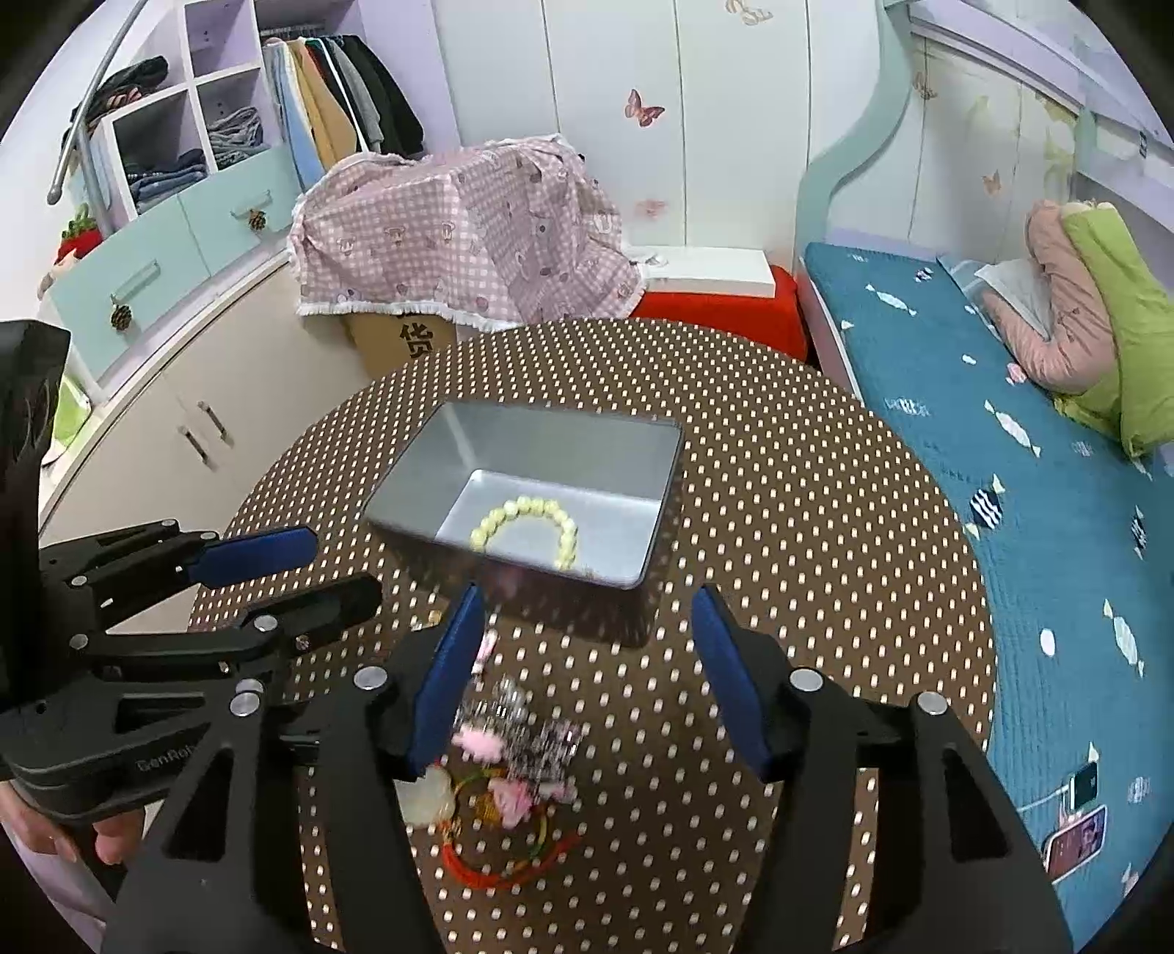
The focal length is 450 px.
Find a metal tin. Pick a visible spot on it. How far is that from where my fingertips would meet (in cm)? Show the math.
Where the fingertips would meet: at (591, 601), depth ≈ 12.9 cm
Metal tin: at (665, 514), depth ≈ 19.0 cm
Ahead = object depth - fingertip depth = 19.0 - 12.9 = 6.1 cm
Right of the fingertips ≈ 3.2 cm
Down from the fingertips ≈ -2.0 cm
Straight-line distance = sqrt(ahead^2 + right^2 + down^2) = sqrt(6.1^2 + 3.2^2 + (-2.0)^2) = 7.2 cm
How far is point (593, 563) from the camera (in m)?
0.247
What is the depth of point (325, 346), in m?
1.003
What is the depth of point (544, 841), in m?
0.150
